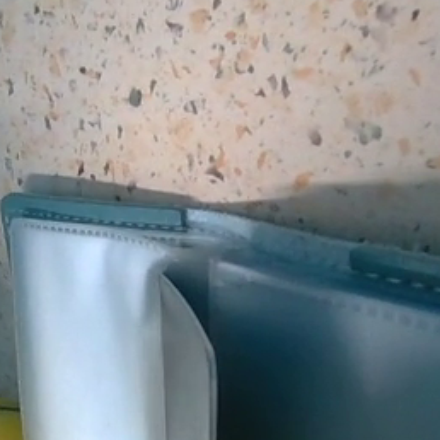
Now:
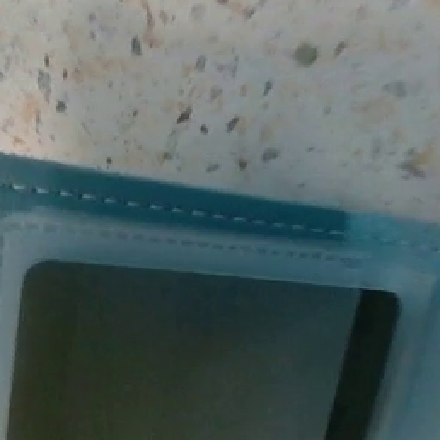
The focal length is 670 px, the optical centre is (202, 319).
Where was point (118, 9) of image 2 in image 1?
[34, 98]
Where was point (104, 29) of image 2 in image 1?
[30, 116]
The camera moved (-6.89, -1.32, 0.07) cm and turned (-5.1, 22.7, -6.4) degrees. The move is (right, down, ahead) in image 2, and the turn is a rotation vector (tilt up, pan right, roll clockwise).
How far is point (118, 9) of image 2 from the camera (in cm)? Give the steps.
Same point in image 1: (34, 98)
Lens distortion: small
With the camera's turn undone = (34, 98) rotated by (5.1, -22.7, 6.4) degrees = (-274, -64)
Parallax in x = -274 - 118 = -392 px
Pixels from centre = -274 - 202 = -476 px
Depth = (focal length * move right - pixels from centre * move ahead) / parallax = (670 * (-6.89) - (-476) * 0.07) / (-392) = (-4616.3 - (-33.32)) / (-392) = -4582.98 / (-392) = 11.7 cm
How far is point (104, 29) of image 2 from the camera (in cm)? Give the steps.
Same point in image 1: (30, 116)
Lens distortion: small
With the camera's turn undone = (30, 116) rotated by (5.1, -22.7, 6.4) degrees = (-282, -43)
Parallax in x = -282 - 104 = -386 px
Pixels from centre = -282 - 202 = -484 px
Depth = (focal length * move right - pixels from centre * move ahead) / parallax = (670 * (-6.89) - (-484) * 0.07) / (-386) = (-4616.3 - (-33.88)) / (-386) = -4582.42 / (-386) = 11.9 cm
